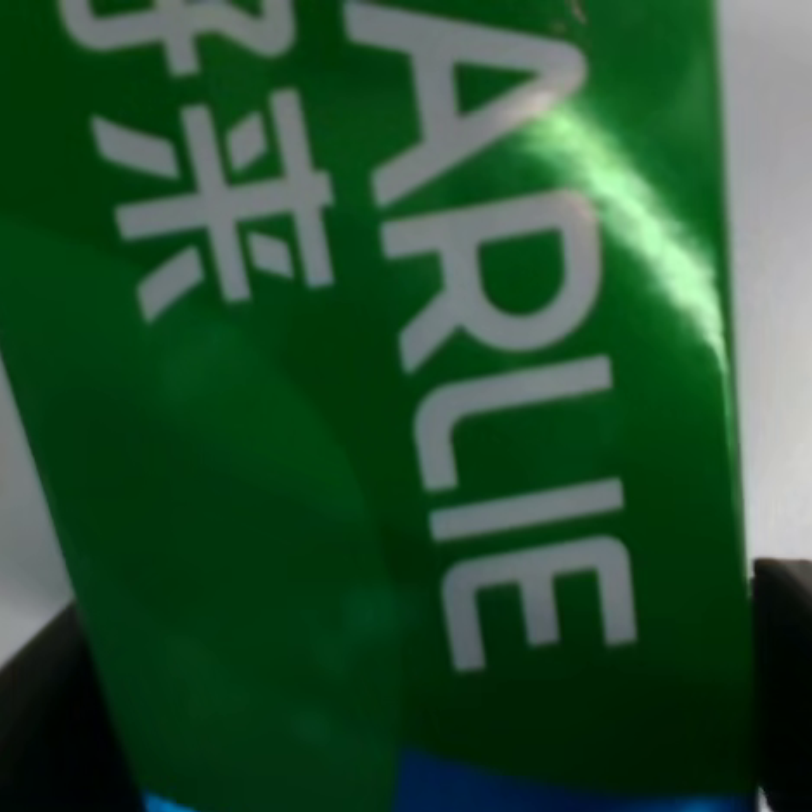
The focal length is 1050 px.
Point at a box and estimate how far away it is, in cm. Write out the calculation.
Location: (362, 435)
Opposite edges: (21, 415), (734, 415)
Apparent span = 734 - 21 = 713 px
Physical span ≈ 5.7 cm
Distance = focal length · physical span / apparent span = 1050 · 5.7 / 713 = 8.4 cm
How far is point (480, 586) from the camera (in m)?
0.089
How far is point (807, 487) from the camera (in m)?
0.143
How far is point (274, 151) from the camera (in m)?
0.078
